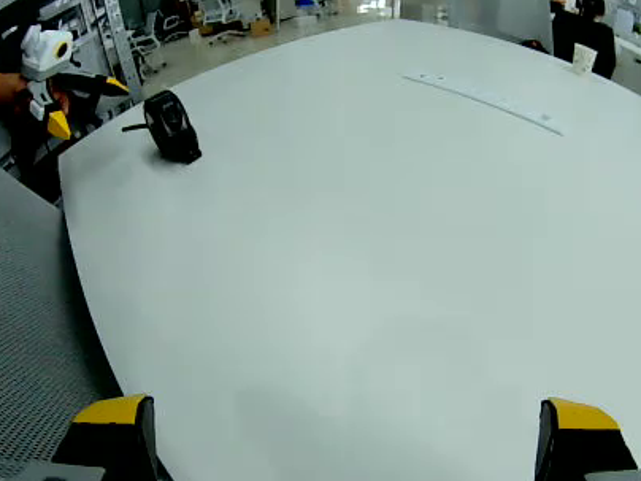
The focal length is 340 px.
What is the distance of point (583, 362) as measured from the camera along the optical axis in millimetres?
170

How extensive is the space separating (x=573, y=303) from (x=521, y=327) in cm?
5.5

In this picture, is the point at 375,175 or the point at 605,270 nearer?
the point at 605,270

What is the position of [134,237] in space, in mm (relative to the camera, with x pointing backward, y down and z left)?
(-305, -3, 190)

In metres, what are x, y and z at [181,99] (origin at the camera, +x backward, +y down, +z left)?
(-0.560, -0.264, 0.268)

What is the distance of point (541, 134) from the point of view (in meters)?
0.36

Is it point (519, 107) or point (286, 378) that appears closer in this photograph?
point (286, 378)

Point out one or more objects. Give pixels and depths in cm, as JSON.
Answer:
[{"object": "tape measure", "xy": [172, 124], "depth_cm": 38.2}]

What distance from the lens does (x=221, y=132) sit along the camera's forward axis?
0.42 metres

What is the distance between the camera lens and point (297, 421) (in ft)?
0.59

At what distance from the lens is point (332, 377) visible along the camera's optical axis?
0.646 feet

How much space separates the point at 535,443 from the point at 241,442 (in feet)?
0.58

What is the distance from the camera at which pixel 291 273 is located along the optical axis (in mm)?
256

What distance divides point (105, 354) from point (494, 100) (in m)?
0.56

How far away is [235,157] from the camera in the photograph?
0.37 meters

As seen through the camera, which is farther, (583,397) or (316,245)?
(316,245)

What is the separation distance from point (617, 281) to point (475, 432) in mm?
187

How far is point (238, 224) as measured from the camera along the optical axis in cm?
29.8
